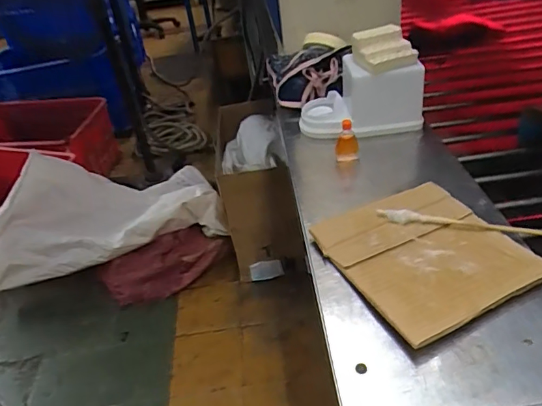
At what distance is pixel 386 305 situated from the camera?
47.5 cm

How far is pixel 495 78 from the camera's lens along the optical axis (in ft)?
3.24

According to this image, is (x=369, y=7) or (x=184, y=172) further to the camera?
(x=184, y=172)

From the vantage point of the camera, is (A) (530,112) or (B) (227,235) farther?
(B) (227,235)

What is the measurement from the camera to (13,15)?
2.16 m

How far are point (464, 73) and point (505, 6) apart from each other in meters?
0.55

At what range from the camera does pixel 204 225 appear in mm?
1709

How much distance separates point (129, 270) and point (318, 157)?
3.657ft

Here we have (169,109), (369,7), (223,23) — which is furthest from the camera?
(169,109)

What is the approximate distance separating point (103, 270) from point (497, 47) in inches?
53.14

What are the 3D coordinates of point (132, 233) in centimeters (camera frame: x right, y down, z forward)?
(-47.2, 10.4, 164.1)

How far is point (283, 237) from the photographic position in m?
1.50

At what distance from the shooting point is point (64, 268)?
160.1 cm

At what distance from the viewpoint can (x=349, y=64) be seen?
755 millimetres

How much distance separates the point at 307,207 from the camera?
24.92 inches

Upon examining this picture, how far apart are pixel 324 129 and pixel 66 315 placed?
123.0 centimetres

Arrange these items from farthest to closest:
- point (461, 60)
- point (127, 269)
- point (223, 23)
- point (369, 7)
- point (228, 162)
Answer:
point (223, 23) → point (127, 269) → point (228, 162) → point (461, 60) → point (369, 7)

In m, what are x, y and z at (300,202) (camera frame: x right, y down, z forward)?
(0.040, 0.000, 0.642)

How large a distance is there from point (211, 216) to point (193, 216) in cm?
6.8

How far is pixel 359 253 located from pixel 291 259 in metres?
1.04

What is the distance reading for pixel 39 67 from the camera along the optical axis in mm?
2206

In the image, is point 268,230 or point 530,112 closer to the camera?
point 530,112

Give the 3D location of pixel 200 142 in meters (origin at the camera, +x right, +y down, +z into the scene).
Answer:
(-0.352, -0.303, 2.410)
